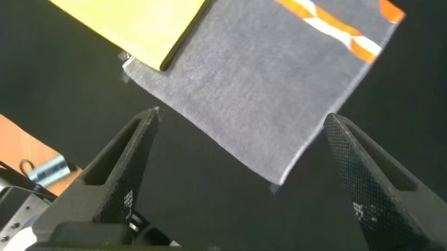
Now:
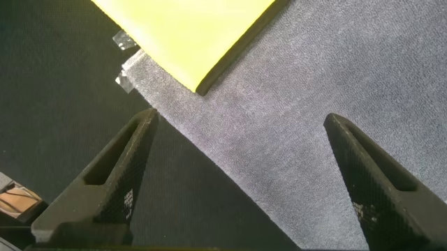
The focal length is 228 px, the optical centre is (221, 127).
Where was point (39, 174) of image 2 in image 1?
[75, 142]
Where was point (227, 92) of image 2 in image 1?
[179, 68]
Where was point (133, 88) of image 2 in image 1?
[129, 78]
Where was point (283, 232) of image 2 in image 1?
[232, 155]
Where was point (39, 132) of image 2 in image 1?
[77, 114]
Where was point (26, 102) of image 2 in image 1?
[72, 98]
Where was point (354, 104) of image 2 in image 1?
[248, 62]
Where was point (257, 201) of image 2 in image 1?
[208, 132]
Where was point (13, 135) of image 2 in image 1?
[63, 119]
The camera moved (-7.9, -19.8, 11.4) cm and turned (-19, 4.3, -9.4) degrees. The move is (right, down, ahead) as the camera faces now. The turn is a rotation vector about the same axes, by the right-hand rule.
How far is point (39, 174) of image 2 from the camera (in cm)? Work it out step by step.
In image 1: (75, 142)
Lens distortion: small
Without the rotation = (75, 142) rotated by (19, -4.3, 9.4) degrees = (47, 35)
Parallax in y = 35 - 174 = -139 px
Pixels from centre = 35 - 127 = -92 px
Depth = (focal length * move down - pixels from centre * move ahead) / parallax = (228 * (-19.8) - (-92) * 11.4) / (-139) = (-4514.4 - (-1048.8)) / (-139) = -3465.6 / (-139) = 24.9 cm
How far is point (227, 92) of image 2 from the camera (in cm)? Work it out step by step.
In image 1: (179, 68)
Lens distortion: small
Without the rotation = (179, 68) rotated by (19, -4.3, 9.4) degrees = (171, -35)
Parallax in y = -35 - 92 = -127 px
Pixels from centre = -35 - 127 = -162 px
Depth = (focal length * move down - pixels from centre * move ahead) / parallax = (228 * (-19.8) - (-162) * 11.4) / (-127) = (-4514.4 - (-1846.8)) / (-127) = -2667.6 / (-127) = 21.0 cm
